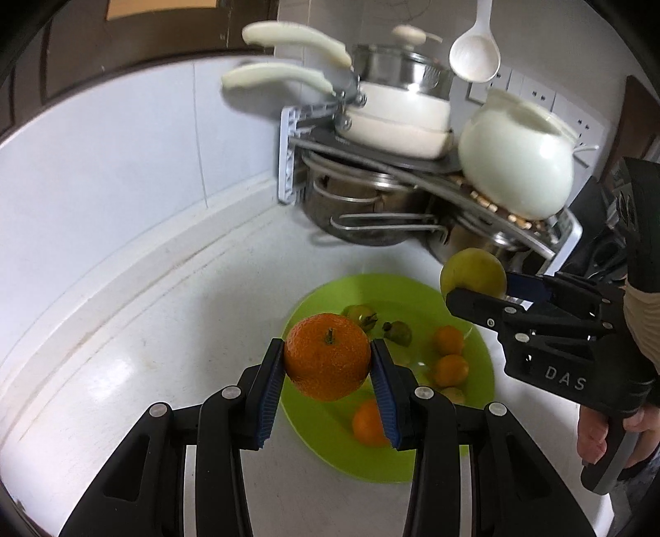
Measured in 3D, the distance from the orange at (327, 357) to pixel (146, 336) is 23.4 cm.
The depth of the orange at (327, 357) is 9.6 cm.
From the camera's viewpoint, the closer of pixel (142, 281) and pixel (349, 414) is pixel (349, 414).
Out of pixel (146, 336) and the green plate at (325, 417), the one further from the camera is pixel (146, 336).
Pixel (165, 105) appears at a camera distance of 17.7 cm.
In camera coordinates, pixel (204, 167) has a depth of 27.2 cm.
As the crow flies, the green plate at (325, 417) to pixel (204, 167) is 30.8 cm.
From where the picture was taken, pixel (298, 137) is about 30.4 cm away.
